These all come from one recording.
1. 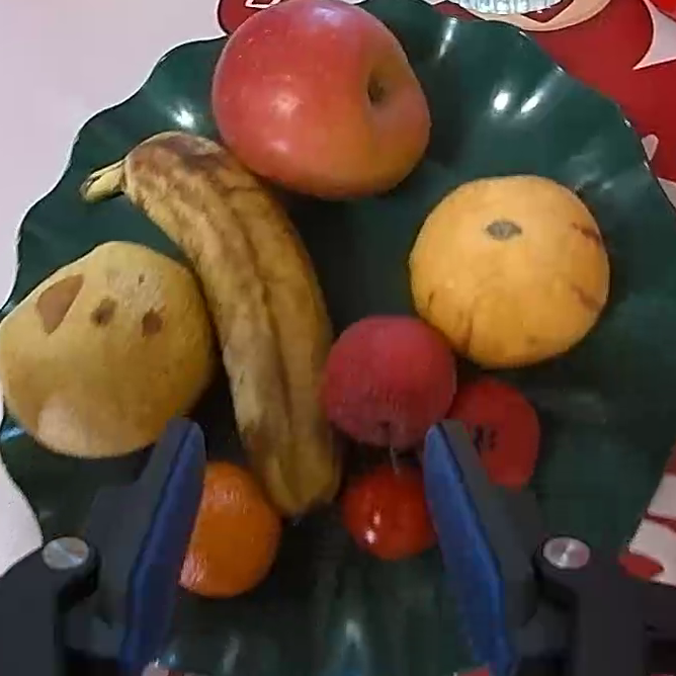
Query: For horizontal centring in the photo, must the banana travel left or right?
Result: Right.
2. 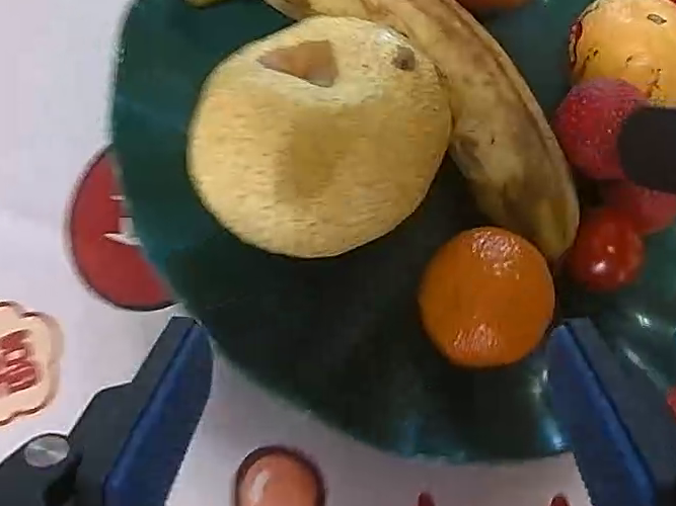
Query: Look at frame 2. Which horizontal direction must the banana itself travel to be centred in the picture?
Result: Left.
